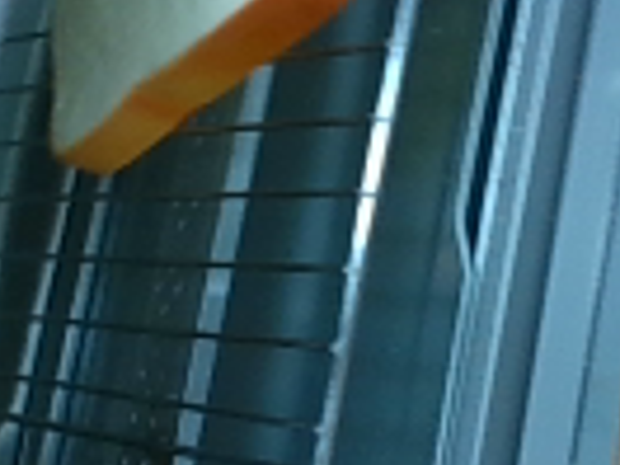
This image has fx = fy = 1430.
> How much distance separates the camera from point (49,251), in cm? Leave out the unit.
51.3
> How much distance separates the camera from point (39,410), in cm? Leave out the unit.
50.3
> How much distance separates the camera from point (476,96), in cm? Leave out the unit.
37.6
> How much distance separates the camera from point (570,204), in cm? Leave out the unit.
36.4
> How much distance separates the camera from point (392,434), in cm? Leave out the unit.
38.4
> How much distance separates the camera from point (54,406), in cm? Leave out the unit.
49.8
